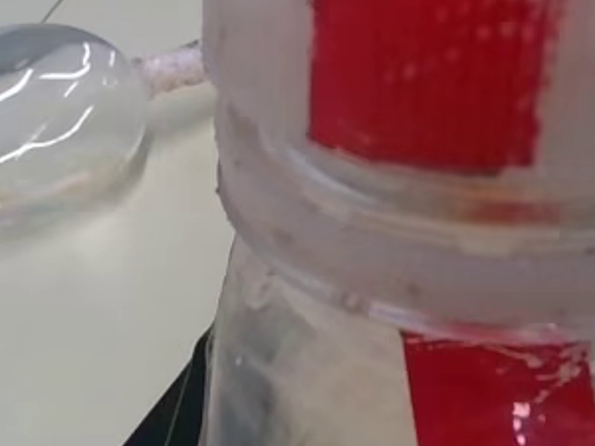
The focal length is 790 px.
In this image, the depth of pixel (173, 445) is roughly 72 mm.
The straight-line distance between pixel (96, 383) and pixel (62, 58) is 120 mm.
Measured in 3D, the distance from pixel (56, 361) to pixel (173, 445) is 195 mm.
